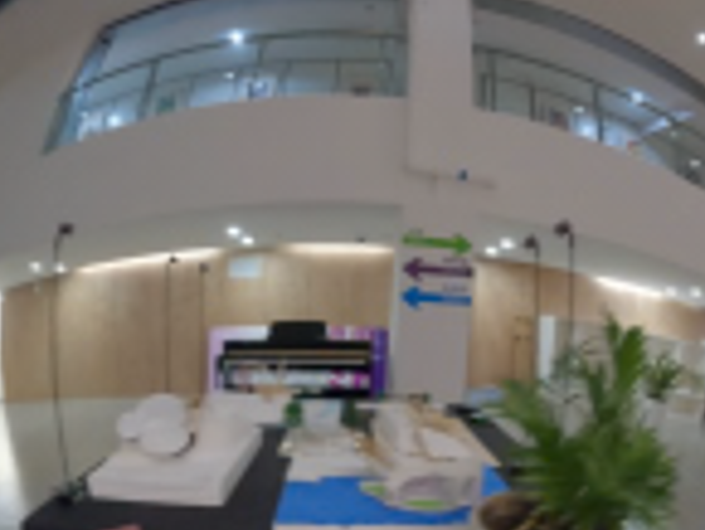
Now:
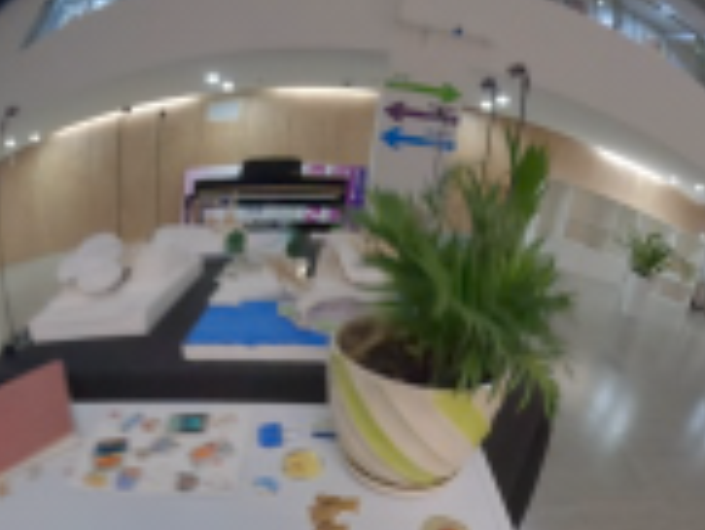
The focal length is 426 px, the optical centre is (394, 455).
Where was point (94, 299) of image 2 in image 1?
[159, 461]
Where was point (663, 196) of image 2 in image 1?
[663, 311]
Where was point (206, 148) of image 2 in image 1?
[229, 306]
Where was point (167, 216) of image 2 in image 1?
[193, 374]
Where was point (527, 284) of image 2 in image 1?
[650, 460]
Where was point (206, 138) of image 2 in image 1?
[229, 296]
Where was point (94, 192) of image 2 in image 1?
[120, 340]
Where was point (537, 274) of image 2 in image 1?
[654, 449]
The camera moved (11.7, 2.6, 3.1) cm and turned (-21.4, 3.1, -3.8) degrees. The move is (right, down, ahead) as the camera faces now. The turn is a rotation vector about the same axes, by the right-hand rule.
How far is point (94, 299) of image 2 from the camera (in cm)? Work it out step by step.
Same point in image 1: (159, 461)
Lens distortion: too large to triangulate
Depth ≈ 72.6 cm
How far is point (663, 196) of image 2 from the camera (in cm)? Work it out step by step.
Same point in image 1: (663, 311)
Lens distortion: too large to triangulate
Depth ≈ 432.7 cm
